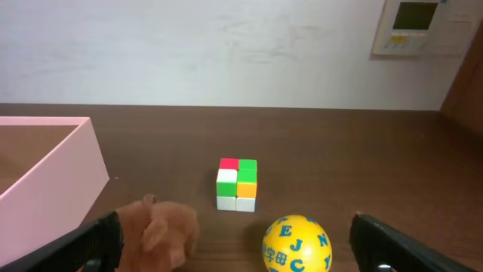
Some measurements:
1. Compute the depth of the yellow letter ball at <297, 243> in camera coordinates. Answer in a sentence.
The scene depth at the yellow letter ball at <297, 243> is 0.211 m.
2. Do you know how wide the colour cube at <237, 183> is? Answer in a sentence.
A grasp on the colour cube at <237, 183> requires a jaw opening of about 0.048 m.
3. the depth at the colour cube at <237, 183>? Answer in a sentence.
From the lens, the colour cube at <237, 183> is about 0.294 m away.
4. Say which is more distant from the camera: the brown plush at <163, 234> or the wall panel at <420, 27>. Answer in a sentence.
Of the brown plush at <163, 234> and the wall panel at <420, 27>, the one farther from the camera is the wall panel.
